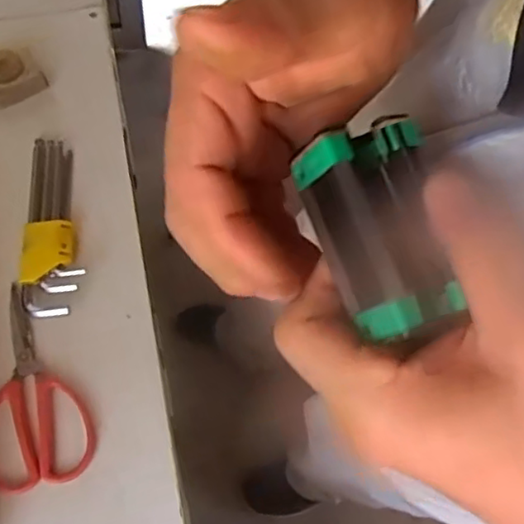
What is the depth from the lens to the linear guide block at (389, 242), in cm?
22.1
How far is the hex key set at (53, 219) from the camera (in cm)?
62.0
